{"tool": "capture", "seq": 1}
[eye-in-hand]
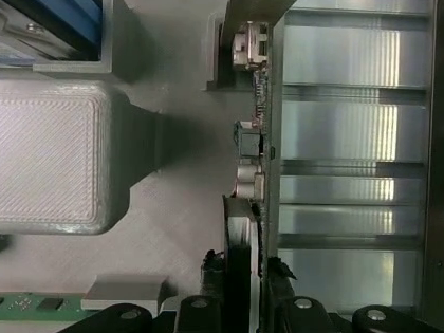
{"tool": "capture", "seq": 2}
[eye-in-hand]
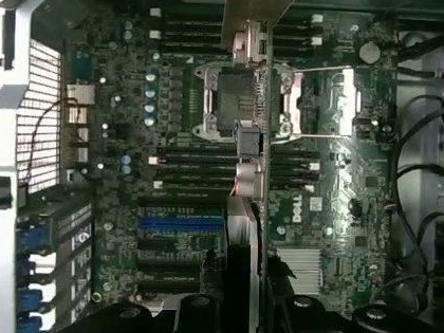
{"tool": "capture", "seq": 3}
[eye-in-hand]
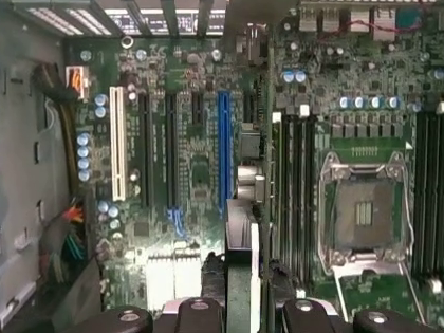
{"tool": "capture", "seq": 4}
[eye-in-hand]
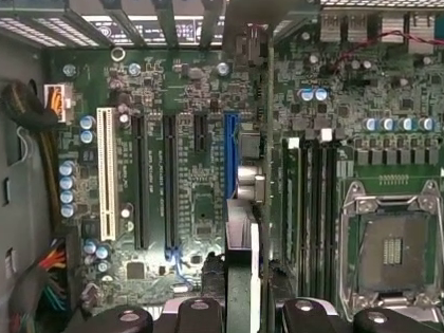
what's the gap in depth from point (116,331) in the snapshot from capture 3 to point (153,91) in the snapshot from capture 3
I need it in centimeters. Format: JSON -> {"value_cm": 23.0}
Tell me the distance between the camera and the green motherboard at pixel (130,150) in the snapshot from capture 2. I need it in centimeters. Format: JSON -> {"value_cm": 39.4}
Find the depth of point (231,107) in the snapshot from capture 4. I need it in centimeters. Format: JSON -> {"value_cm": 28.0}
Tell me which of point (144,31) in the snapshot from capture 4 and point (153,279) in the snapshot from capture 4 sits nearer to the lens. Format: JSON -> {"value": "point (144,31) in the snapshot from capture 4"}
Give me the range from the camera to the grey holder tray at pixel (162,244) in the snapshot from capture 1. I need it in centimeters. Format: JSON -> {"value_cm": 22.0}
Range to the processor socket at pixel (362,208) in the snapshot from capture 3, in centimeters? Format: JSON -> {"value_cm": 34.6}
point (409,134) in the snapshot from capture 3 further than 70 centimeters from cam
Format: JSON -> {"value": false}
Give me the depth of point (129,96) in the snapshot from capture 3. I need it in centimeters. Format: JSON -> {"value_cm": 31.1}
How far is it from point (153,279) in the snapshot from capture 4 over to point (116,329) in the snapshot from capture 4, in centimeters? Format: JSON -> {"value_cm": 20.2}
